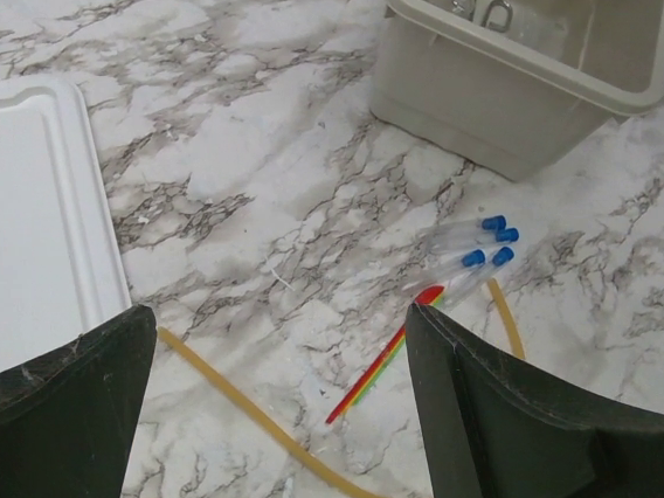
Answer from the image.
Q1. Which is nearer to us in this shot, the point at (360, 372) or the point at (471, 215)?
A1. point at (360, 372)

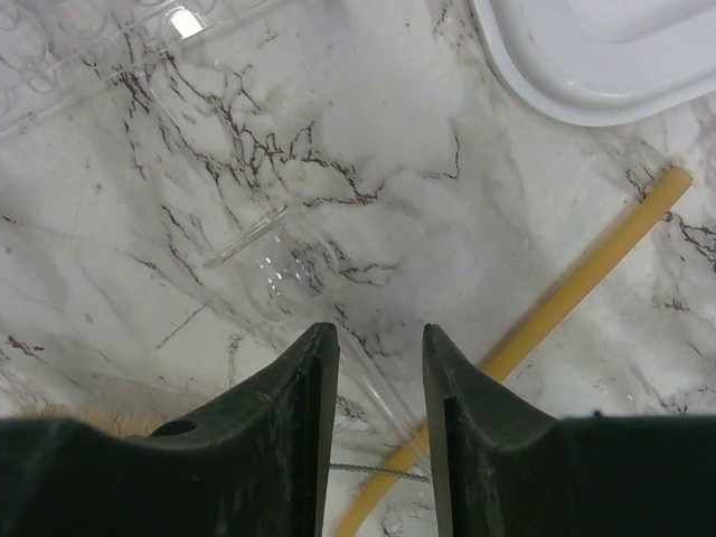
Q2. Which is nearer to us in this shot, the point at (81, 355) or the point at (646, 67)?
A2. point at (646, 67)

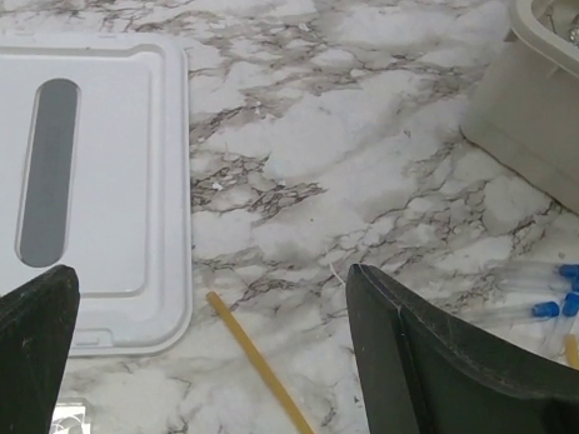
Q3. Which is nearer to us in this shot, the point at (423, 332) or the point at (175, 123)?
A3. point at (423, 332)

